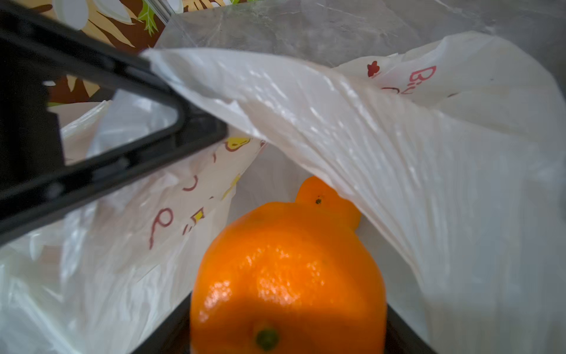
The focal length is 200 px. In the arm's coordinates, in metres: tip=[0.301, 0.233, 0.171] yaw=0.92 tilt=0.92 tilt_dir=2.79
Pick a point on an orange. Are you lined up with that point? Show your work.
Orange: pixel (287, 275)
Where the gripper would land if lowered vertically: (283, 289)
Offset right in the image ≈ 0.016 m
Offset up in the image ≈ 0.007 m
Image right, in the arm's axes = (cos(yaw), sin(yaw)) = (cos(0.92), sin(0.92)) = (0.606, 0.796)
Image up, in the arm's axes = (-sin(yaw), cos(yaw)) = (-0.796, 0.606)
Move = offset right × image right + offset up × image up = 0.016 × (0.606, 0.796) + 0.007 × (-0.796, 0.606) = (0.004, 0.017) m
Goal = tip + move = (0.301, 0.233) + (0.004, 0.017) = (0.305, 0.250) m
Length of the move = √(0.004² + 0.017²) = 0.017 m
Lined up (within 0.02 m)? 0.017 < 0.02, so yes
